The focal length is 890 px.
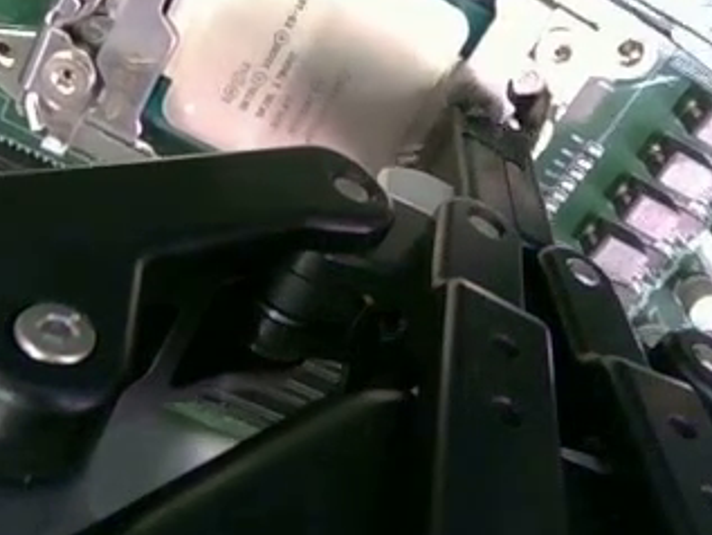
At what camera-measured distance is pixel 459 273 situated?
0.11 metres

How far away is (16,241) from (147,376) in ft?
0.08

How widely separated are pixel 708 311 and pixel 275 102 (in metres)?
0.09

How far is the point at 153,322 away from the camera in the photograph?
9.7 cm

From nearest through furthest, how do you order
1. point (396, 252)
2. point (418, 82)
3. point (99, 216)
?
point (99, 216) → point (396, 252) → point (418, 82)

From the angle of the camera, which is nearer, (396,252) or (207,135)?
(396,252)

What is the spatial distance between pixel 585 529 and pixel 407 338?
0.099ft

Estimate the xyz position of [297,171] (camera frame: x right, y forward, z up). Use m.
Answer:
(-0.007, 0.112, 0.012)

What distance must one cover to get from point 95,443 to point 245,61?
0.277 ft

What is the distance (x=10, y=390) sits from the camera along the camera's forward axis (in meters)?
0.07

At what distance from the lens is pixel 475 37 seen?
0.14 m

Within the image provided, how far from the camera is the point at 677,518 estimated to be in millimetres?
81

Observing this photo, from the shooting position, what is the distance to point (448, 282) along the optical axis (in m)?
0.10

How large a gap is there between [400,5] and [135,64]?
0.04 metres

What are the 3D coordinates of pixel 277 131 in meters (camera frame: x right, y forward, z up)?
(-0.013, 0.153, 0.023)

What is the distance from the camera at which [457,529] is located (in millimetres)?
70

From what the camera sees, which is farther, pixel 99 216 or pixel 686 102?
pixel 686 102

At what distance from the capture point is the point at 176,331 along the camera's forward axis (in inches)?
4.04

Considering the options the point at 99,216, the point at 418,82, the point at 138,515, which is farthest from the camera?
the point at 418,82

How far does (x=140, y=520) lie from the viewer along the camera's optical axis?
6.8cm

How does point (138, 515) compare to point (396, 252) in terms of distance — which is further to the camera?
point (396, 252)

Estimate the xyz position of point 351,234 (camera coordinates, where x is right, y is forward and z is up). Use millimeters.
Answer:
(0, 109, 4)

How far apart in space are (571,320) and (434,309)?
0.96 inches
